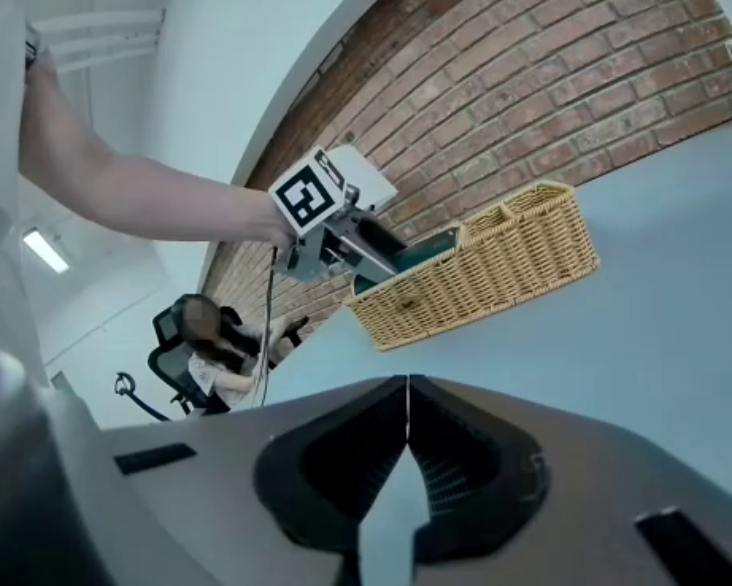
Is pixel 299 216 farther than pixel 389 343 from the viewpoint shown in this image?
No

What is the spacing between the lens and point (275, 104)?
63.1 centimetres

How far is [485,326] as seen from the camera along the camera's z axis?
24.0 cm

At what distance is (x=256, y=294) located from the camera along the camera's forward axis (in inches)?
70.39

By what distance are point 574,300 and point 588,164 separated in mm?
441

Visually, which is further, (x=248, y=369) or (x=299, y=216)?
(x=248, y=369)

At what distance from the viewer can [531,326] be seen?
192 mm

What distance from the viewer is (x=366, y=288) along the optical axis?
0.32 m

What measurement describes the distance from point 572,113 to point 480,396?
2.002 ft

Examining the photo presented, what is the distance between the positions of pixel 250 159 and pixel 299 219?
2.874 ft

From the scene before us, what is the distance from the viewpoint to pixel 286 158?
2.870 feet

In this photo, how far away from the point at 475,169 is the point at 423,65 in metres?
0.30

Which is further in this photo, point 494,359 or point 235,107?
point 235,107

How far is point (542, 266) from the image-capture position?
0.20m

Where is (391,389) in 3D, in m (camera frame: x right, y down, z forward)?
(0.010, 0.042, 0.102)

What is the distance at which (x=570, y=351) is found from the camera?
14.1 centimetres

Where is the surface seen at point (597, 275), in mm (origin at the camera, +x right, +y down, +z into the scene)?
(227, -12, 171)

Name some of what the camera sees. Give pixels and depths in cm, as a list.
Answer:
- container (480, 269): 22.7 cm
